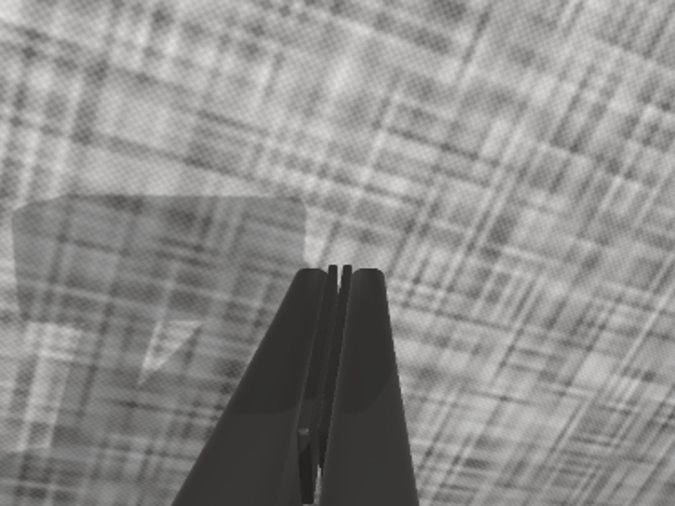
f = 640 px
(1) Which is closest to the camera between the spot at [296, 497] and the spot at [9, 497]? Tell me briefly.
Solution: The spot at [296, 497] is nearer.
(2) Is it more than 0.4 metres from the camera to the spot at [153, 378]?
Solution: no
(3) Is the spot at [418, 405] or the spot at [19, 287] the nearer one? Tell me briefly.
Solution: the spot at [19, 287]
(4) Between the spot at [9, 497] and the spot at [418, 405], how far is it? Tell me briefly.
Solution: About 0.162 metres, straight-line.
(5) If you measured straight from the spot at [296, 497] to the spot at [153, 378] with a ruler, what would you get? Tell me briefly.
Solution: Just about 0.179 metres.
